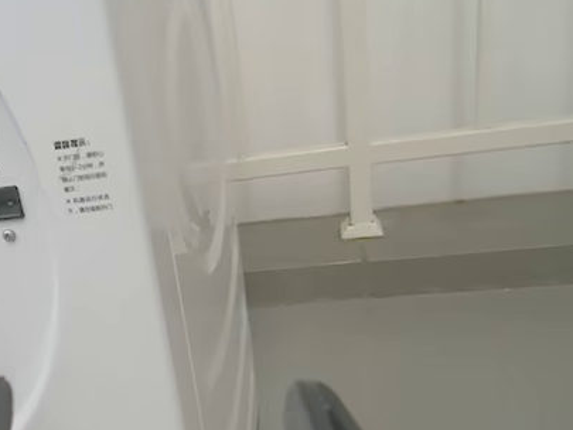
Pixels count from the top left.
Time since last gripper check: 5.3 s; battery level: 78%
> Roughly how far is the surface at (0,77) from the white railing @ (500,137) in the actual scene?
1.0 metres
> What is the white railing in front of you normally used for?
Keeping people from falling
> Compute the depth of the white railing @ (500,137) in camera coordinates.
1.2 metres
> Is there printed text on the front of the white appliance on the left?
Yes, there is dark printed text on its front.
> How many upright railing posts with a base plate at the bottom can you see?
One
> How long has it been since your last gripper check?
It has been 5.3 s since the last gripper check.
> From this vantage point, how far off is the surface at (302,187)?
1.3 metres
